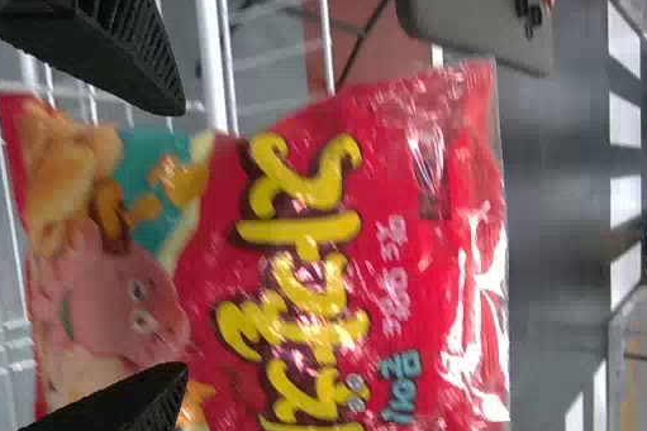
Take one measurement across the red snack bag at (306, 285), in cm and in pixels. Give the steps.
Real size ≈ 19.7 cm
Endpoints: (29, 305), (506, 272)
Size in the image = √((506 - 29)² + (305 - 272)²) = 478 px
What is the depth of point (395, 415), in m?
0.19
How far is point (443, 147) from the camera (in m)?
0.20
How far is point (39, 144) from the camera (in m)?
0.21
